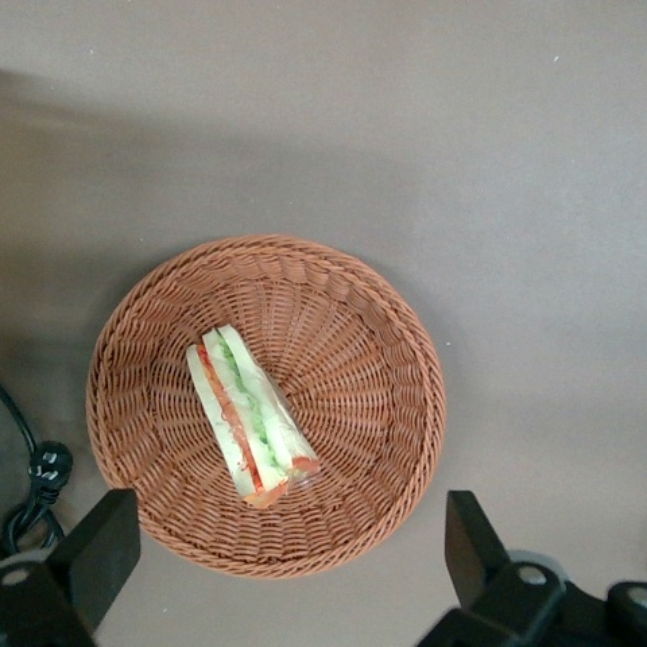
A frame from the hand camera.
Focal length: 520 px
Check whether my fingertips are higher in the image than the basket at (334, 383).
no

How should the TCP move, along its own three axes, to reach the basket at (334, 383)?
1.4 centimetres right / 4.5 centimetres down / 29.9 centimetres forward

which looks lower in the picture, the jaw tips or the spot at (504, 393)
the jaw tips

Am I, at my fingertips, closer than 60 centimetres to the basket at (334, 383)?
yes

